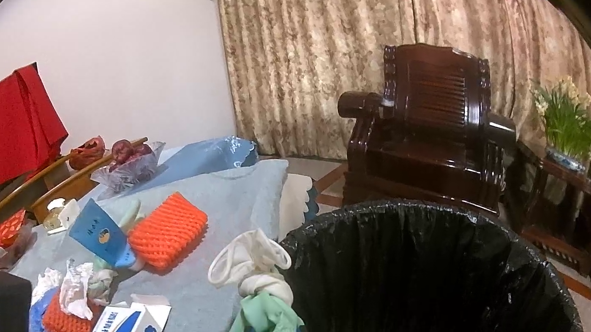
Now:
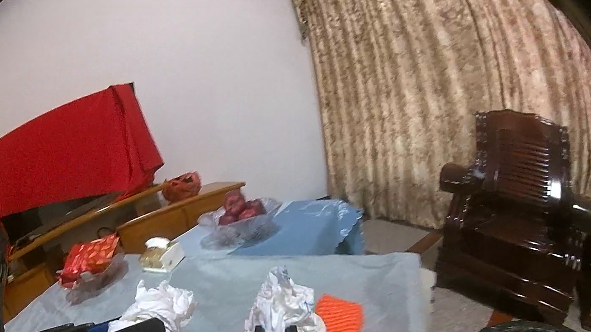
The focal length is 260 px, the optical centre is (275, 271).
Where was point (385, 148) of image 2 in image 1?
[292, 87]
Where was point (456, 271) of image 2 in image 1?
[364, 194]
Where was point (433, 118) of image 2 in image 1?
[340, 55]
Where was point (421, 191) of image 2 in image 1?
[330, 125]
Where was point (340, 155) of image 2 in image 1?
[247, 100]
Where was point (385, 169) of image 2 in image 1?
[292, 108]
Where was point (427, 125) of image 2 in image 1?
[334, 62]
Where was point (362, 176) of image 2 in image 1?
[270, 118]
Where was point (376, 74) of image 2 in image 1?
[282, 19]
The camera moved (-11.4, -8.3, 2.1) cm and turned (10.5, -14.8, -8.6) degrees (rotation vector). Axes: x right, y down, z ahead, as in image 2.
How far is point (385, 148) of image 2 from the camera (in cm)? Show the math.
In image 1: (292, 87)
Lens distortion: too large to triangulate
Estimated depth ≈ 187.0 cm
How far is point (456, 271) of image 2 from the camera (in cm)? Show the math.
In image 1: (364, 194)
Lens distortion: too large to triangulate
Estimated depth ≈ 105.3 cm
